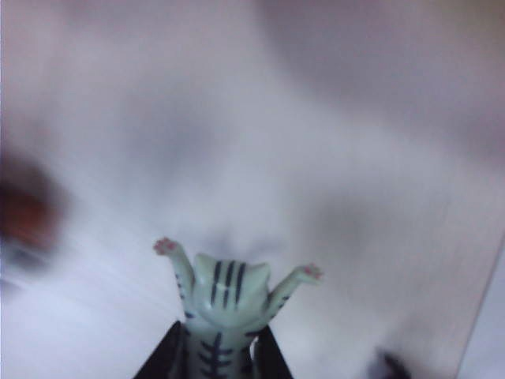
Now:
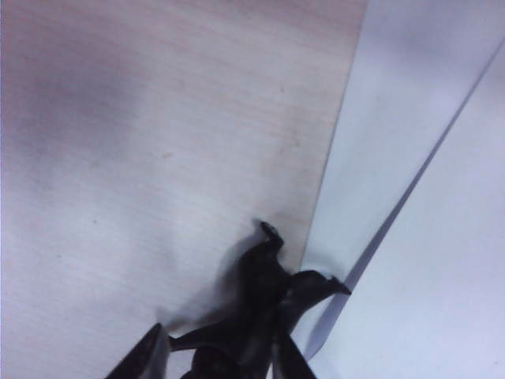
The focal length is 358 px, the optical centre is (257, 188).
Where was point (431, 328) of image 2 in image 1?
out of view
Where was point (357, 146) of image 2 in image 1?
out of view
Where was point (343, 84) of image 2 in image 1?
out of view
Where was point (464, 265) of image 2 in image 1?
out of view
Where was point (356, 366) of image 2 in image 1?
out of view
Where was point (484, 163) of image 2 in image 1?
out of view
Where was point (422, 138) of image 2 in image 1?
out of view
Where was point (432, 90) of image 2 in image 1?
out of view
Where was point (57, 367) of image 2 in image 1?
out of view
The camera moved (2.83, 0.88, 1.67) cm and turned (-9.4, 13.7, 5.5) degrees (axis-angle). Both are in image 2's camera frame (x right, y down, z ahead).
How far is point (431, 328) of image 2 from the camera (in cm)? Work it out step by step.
Same point in image 1: out of view, so can't triangulate
Depth ≈ 12.5 cm
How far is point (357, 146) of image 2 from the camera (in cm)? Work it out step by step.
Same point in image 1: out of view, so can't triangulate
Depth ≈ 10.9 cm
